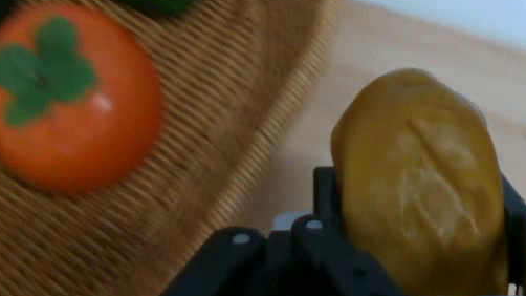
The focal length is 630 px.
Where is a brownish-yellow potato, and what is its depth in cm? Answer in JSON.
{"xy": [421, 182], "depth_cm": 15.4}
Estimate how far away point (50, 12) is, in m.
0.312
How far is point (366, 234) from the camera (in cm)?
15.4
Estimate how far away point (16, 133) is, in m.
0.296
